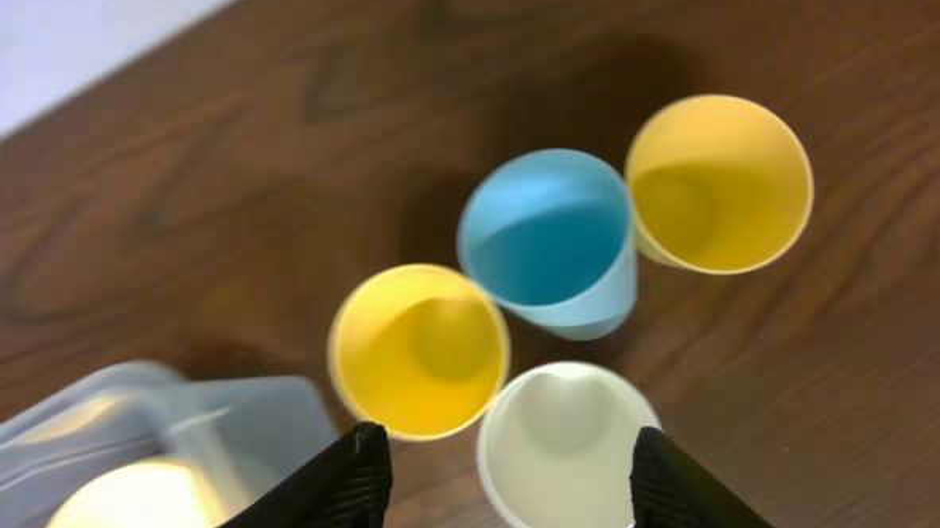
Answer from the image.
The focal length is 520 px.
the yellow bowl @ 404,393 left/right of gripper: Left
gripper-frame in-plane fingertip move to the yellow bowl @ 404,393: Left by 5.1 centimeters; down by 9.0 centimeters
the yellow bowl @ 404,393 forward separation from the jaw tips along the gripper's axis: 14.1 centimeters
